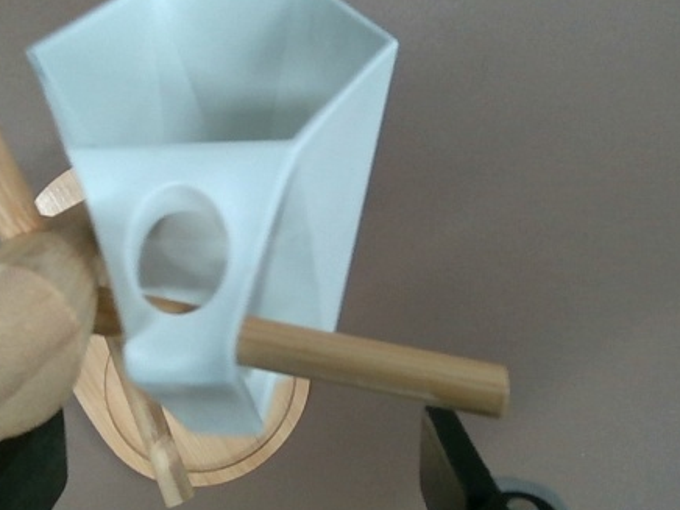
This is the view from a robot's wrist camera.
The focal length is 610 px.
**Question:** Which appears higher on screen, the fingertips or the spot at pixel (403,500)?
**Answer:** The fingertips

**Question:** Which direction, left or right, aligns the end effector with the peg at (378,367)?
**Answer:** Right

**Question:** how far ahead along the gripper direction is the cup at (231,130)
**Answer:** 2.3 centimetres

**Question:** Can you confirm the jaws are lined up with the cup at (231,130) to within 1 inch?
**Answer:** No

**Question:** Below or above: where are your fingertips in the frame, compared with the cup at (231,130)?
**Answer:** Below

